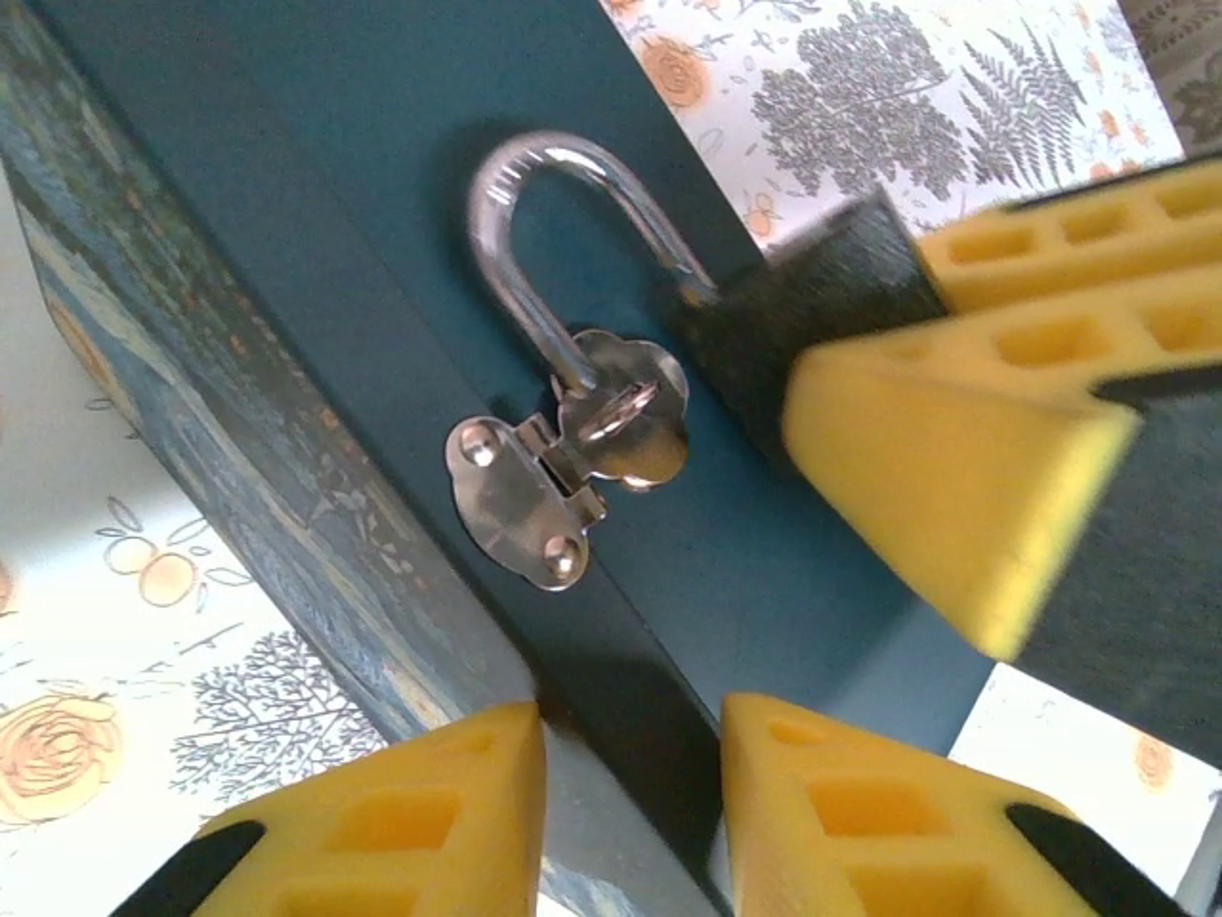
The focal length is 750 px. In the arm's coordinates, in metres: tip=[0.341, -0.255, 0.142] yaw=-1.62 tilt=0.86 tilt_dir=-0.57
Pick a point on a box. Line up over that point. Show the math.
Box: pixel (344, 230)
Where the gripper would land: (631, 732)
Offset right in the picture ≈ -0.041 m
Offset up in the picture ≈ 0.054 m
Picture right, in the arm's axes = (cos(yaw), sin(yaw)) = (cos(-1.62), sin(-1.62)) = (-0.049, -0.999)
Picture up, in the arm's axes = (-sin(yaw), cos(yaw)) = (0.999, -0.049)
Move = offset right × picture right + offset up × picture up = -0.041 × (-0.049, -0.999) + 0.054 × (0.999, -0.049) = (0.056, 0.038) m
New position = tip + move = (0.341, -0.255) + (0.056, 0.038) = (0.397, -0.217) m
Length of the move = √(0.056² + 0.038²) = 0.068 m
Lined up before the move (within 0.02 m)? 0.068 ≥ 0.02, so no
